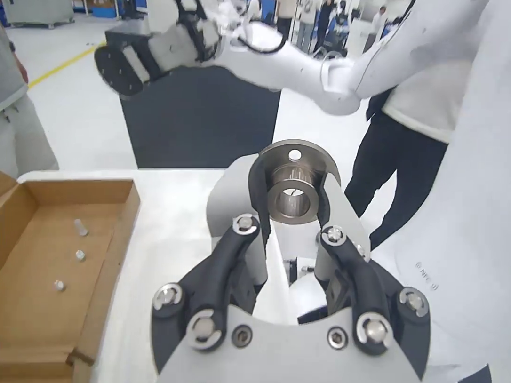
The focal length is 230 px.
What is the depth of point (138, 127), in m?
1.089
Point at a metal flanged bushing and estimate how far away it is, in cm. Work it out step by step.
Location: (295, 165)
Edges: (295, 140), (308, 222)
Size in the image = sqrt((308 - 295)**2 + (222 - 140)**2) = 83 px
True size ~ 5.0 cm
Distance = focal length * true size / size in the image = 230 * 5.0 / 83 = 13.9 cm
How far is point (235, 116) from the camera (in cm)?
115.9
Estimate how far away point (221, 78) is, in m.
1.019
